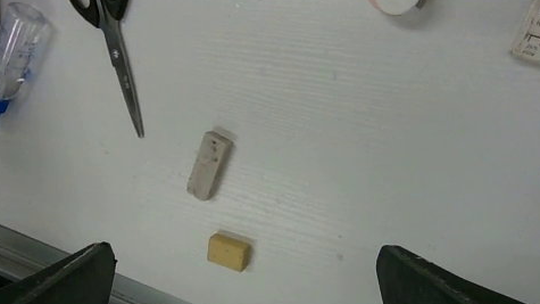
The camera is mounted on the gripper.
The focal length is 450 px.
Operator: If the image is covered over from the top downward, is the scissors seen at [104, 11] hidden before the beige eraser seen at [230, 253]?
Robot: Yes
Operator: Trimming the image from the bottom edge upward, which of the beige eraser or the scissors stays visible longer?
Robot: The scissors
Operator: If the scissors is handed over to where the beige eraser sits, which way does it travel in the image, right or left?
Robot: Right
Operator: Sliding the beige eraser toward the scissors? Push it right or left, as the camera sees it?
Robot: Left
